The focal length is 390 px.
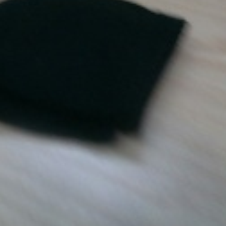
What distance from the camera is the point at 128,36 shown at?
0.204 metres

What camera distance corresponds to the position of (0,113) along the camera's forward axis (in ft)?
0.595

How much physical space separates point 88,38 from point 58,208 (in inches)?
3.53

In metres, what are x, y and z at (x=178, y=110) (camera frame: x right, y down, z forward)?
(0.030, -0.001, 0.183)

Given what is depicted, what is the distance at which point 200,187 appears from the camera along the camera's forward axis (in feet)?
0.528

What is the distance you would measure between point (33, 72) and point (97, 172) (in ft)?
0.198

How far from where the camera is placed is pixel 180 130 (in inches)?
6.94

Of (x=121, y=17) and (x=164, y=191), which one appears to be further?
(x=121, y=17)

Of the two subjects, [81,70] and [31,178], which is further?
[81,70]

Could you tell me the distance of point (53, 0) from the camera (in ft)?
0.714

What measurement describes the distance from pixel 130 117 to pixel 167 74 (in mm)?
32

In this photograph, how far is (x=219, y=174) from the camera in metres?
0.164

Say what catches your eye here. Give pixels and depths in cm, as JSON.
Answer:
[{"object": "folded black cloth", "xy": [51, 56], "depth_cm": 19.4}]

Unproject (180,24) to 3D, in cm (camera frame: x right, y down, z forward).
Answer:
(3.6, -4.8, 21.4)

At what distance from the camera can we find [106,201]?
15.7cm

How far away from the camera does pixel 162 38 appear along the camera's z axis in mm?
206
